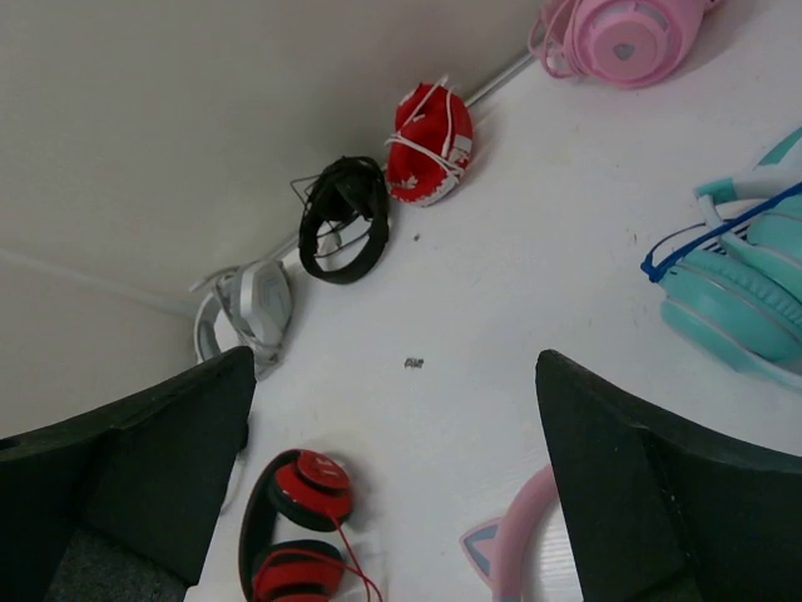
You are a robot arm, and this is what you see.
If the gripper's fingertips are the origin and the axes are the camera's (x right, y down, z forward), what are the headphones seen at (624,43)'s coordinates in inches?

(7.6, -9.5, 11.0)

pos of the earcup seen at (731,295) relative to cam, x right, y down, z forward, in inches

(7.5, -0.1, 11.4)

